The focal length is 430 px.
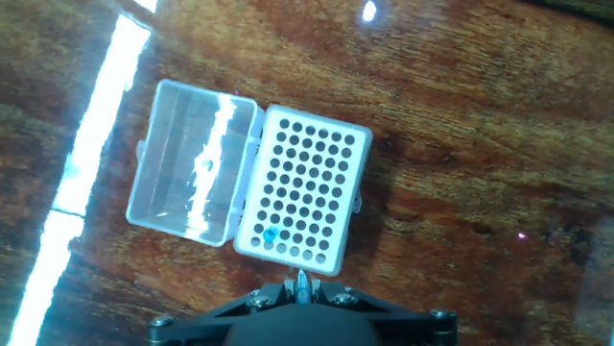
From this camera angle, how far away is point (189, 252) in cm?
39.3

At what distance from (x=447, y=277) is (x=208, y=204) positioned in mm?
225

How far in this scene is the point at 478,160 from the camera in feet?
1.286

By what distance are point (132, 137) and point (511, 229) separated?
35.1cm

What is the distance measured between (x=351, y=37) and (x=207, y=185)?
0.187 meters

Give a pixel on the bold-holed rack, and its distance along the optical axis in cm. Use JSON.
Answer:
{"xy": [302, 187], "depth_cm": 33.6}

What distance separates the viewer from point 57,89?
39.4 cm

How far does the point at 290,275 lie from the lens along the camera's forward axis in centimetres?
39.0

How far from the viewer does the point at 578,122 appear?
0.391m

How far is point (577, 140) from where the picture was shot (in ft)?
1.284

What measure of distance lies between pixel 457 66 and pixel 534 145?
0.326ft

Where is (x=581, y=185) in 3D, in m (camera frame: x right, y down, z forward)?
(0.244, 0.014, 0.391)

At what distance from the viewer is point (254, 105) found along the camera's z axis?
35.7 centimetres

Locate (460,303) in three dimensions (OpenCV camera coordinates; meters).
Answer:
(0.135, 0.120, 0.392)

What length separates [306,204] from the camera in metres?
0.336
